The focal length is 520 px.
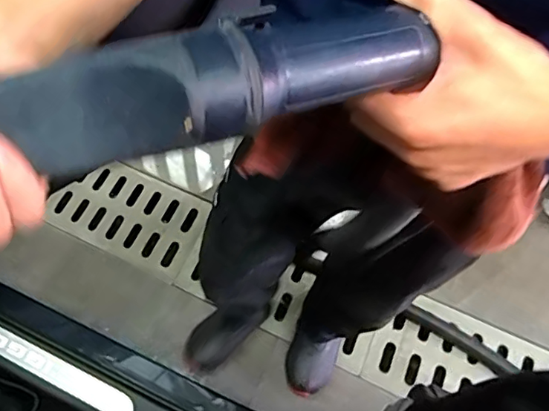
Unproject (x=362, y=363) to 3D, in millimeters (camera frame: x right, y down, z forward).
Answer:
(209, 381, 1345)

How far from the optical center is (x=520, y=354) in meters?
1.37

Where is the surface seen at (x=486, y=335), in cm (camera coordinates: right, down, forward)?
(51.4, 31.6, 139.5)

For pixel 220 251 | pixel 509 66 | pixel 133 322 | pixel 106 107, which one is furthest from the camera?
pixel 133 322

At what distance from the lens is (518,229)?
0.40 metres

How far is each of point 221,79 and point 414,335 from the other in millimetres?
1258

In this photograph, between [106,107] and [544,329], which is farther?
[544,329]

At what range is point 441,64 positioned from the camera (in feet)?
0.98

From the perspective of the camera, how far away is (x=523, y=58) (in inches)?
11.40

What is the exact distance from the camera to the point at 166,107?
0.774 ft

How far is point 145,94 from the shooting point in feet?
0.76

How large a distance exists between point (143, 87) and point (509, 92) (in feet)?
0.64

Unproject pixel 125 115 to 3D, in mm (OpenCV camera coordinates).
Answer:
(-68, -41, 230)

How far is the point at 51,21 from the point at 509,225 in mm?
331

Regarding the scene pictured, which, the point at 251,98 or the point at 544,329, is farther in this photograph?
the point at 544,329

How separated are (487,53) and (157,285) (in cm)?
121.3

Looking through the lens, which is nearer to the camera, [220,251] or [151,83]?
[151,83]

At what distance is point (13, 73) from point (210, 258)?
64.7 cm

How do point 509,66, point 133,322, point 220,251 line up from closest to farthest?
point 509,66
point 220,251
point 133,322

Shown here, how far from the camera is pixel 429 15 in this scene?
11.34 inches

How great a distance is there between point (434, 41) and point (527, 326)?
4.228 feet

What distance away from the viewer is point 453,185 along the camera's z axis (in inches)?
13.71

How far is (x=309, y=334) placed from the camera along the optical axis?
4.270ft
